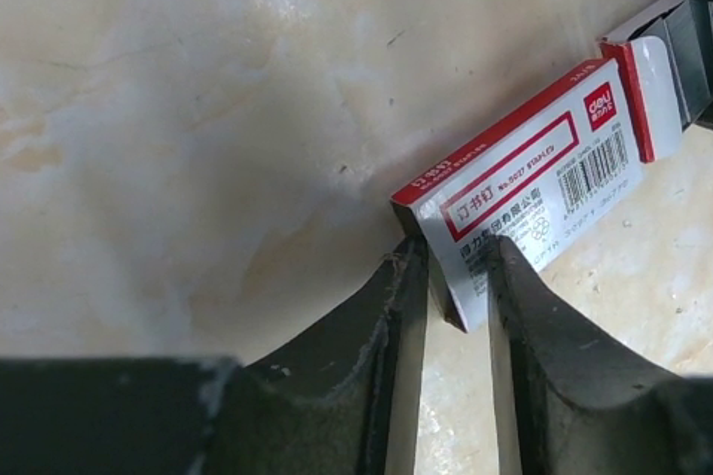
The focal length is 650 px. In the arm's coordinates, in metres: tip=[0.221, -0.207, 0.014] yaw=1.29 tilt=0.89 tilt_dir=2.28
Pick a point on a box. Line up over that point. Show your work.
Box: pixel (529, 183)
Where the gripper would land: (454, 251)
Gap right in the picture ≈ 0.020 m
Gap up in the picture ≈ 0.014 m
Picture right, in the arm's axes = (cos(yaw), sin(yaw)) = (cos(1.29), sin(1.29)) = (0.277, 0.961)
Picture up, in the arm's axes = (-sin(yaw), cos(yaw)) = (-0.961, 0.277)
Move = gap right * picture right + gap up * picture up = 0.020 * (0.277, 0.961) + 0.014 * (-0.961, 0.277) = (-0.008, 0.023) m
Goal = tip + move = (0.221, -0.207) + (-0.008, 0.023) = (0.213, -0.184) m
Distance to move = sqrt((-0.008)^2 + 0.023^2) = 0.024 m
Lined up already (within 0.02 m)? 0.024 >= 0.02, so no
